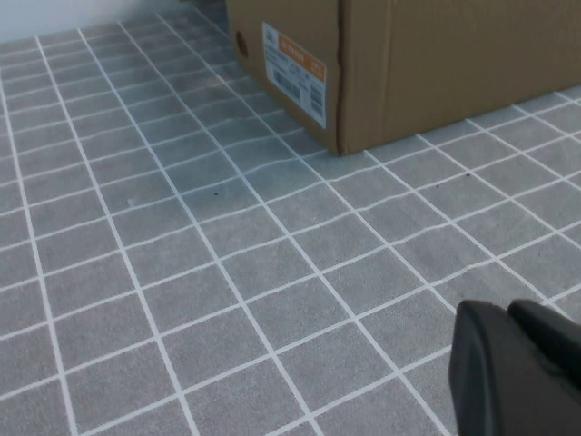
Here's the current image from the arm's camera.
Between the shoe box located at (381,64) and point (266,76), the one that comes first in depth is the shoe box located at (381,64).
